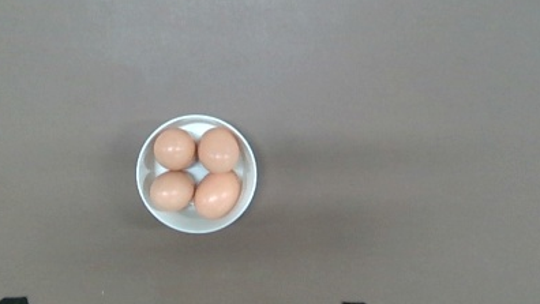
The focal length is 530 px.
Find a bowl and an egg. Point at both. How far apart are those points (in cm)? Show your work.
Bowl: at (195, 124), depth ≈ 54.5 cm
Egg: at (216, 196), depth ≈ 52.0 cm
Offset in the image plane ≈ 7.4 cm
Depth offset = 54.5 − 52.0 = 2.5 cm
Distance = √(offset in the image plane² + depth offset²) = √(7.4² + 2.5²) = 7.8 cm
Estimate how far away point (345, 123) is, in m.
0.56
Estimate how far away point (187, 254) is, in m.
0.58
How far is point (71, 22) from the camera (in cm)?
55.3
